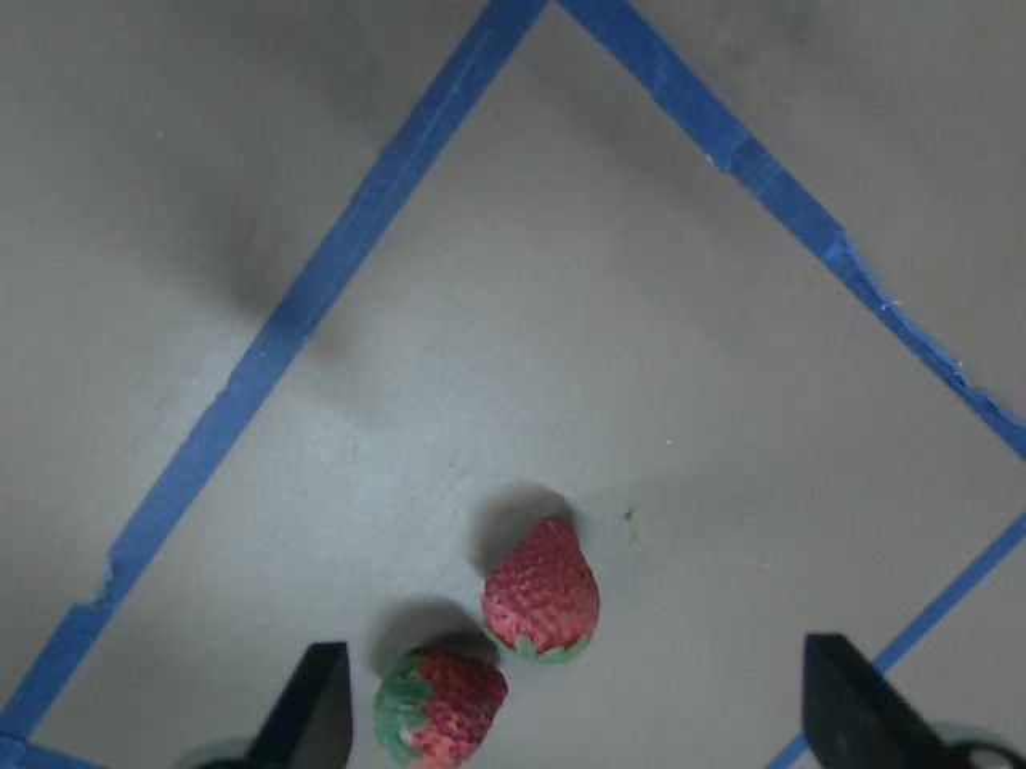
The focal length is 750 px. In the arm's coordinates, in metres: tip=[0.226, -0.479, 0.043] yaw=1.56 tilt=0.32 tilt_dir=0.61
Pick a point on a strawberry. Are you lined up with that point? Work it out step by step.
Strawberry: pixel (539, 601)
Spot straight below the gripper: (534, 554)
Gap right in the picture ≈ -0.001 m
Gap up in the picture ≈ -0.009 m
Picture right, in the arm's axes = (cos(yaw), sin(yaw)) = (cos(1.56), sin(1.56)) = (0.011, 1.000)
Picture up, in the arm's axes = (-sin(yaw), cos(yaw)) = (-1.000, 0.011)
Move = gap right * picture right + gap up * picture up = -0.001 * (0.011, 1.000) + (-0.009) * (-1.000, 0.011) = (0.009, -0.001) m
Target = tip + move = (0.226, -0.479) + (0.009, -0.001) = (0.235, -0.480) m
Distance to move = sqrt(0.009^2 + (-0.001)^2) = 0.009 m
Lined up (within 0.02 m)? 0.009 < 0.02, so yes
